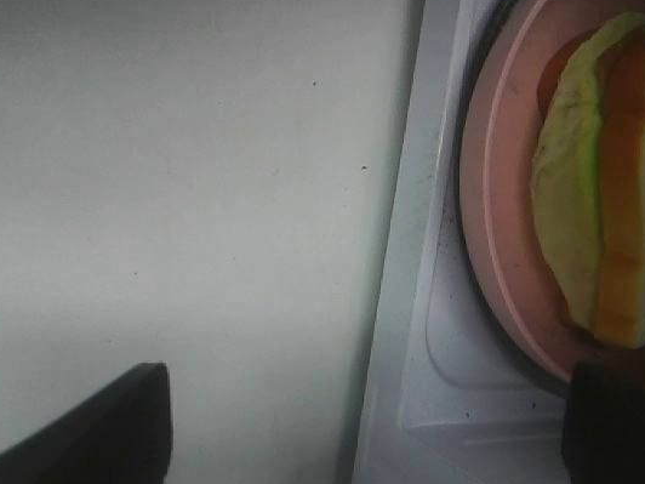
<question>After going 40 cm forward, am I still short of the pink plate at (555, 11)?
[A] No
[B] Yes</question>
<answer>A</answer>
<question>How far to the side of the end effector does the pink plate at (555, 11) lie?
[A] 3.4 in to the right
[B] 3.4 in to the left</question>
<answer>A</answer>
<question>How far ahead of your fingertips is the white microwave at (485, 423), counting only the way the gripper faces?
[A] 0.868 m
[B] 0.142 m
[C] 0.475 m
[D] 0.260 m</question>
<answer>B</answer>
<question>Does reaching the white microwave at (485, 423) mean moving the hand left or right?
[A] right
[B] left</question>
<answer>A</answer>
